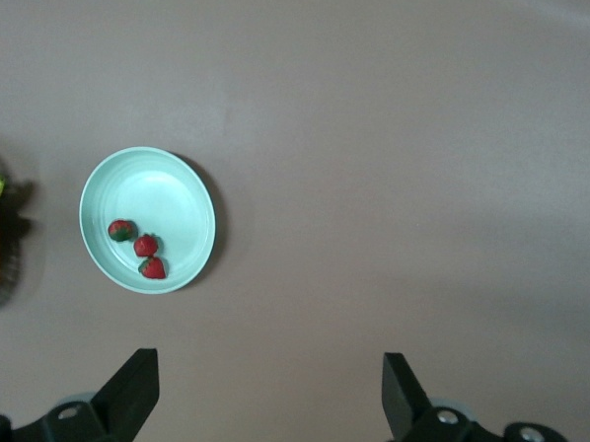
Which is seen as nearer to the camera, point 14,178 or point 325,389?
point 325,389

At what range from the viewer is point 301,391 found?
533mm

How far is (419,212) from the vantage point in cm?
47.9

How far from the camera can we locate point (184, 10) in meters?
0.492

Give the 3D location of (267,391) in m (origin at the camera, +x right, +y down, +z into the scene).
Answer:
(-0.039, 0.244, 0.541)

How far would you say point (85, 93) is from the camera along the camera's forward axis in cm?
52.8

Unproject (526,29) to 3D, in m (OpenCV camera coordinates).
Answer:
(0.263, -0.218, 0.435)

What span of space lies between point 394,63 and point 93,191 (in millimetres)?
429

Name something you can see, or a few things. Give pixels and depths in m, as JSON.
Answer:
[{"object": "pale green plate", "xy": [164, 184], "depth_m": 0.523}]

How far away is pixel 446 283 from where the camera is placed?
0.484 metres

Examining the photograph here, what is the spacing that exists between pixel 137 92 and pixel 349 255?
358mm

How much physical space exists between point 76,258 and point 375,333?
447 mm

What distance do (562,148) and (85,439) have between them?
52.6 cm

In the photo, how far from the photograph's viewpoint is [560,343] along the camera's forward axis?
472mm

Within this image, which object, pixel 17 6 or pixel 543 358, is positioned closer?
pixel 543 358

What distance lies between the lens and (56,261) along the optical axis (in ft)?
1.873

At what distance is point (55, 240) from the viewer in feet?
1.857
